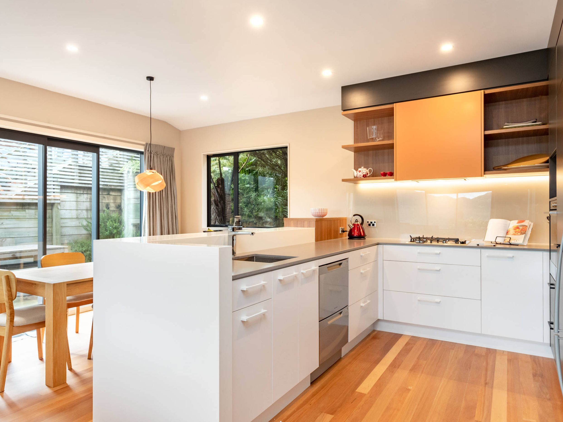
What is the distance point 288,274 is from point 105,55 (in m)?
2.61

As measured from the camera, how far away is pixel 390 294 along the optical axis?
354 centimetres

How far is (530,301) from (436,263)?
751 mm

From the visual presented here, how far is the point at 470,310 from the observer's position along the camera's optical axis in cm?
318

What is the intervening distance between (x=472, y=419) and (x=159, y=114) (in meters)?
4.97

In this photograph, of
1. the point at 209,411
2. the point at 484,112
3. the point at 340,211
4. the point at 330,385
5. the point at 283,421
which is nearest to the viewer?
the point at 209,411

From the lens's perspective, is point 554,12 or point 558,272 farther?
point 554,12

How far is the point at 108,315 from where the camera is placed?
6.41 ft

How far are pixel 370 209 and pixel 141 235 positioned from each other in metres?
3.31

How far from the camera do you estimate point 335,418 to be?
2.04 meters

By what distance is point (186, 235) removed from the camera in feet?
7.56

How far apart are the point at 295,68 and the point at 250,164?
79.5 inches

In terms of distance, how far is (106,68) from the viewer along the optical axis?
3.50m

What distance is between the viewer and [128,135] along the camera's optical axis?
5.06 meters

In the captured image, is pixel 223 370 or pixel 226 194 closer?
pixel 223 370

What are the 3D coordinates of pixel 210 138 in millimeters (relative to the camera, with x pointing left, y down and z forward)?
(1104, -1115, 5630)

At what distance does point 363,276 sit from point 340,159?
1.77m

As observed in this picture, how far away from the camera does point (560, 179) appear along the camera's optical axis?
2.28 metres

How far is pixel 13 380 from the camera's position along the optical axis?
8.41ft

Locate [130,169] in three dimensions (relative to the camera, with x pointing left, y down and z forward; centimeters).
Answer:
(219, -60, 529)

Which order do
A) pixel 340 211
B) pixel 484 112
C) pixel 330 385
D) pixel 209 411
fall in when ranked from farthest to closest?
pixel 340 211 → pixel 484 112 → pixel 330 385 → pixel 209 411

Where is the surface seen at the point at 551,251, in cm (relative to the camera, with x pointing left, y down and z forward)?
(-202, 31, 275)
